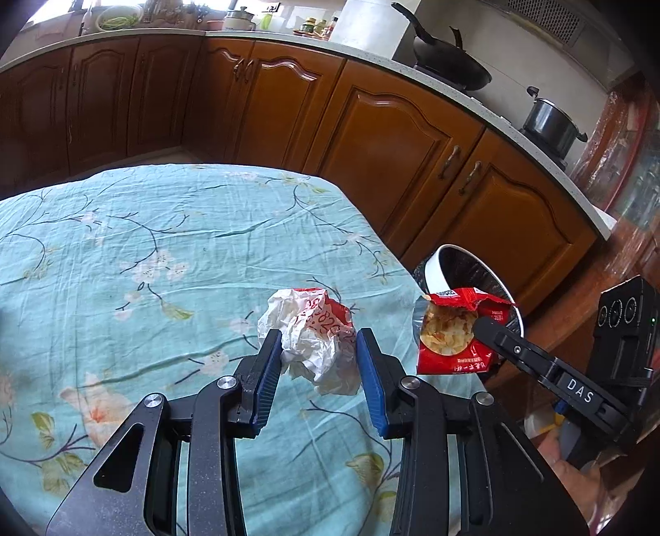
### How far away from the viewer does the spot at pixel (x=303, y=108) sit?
72.8 cm

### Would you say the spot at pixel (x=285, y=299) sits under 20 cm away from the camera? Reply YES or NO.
YES

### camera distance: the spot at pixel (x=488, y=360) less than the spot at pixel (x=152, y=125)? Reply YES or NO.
YES

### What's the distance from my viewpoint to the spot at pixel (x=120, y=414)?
10.8 cm

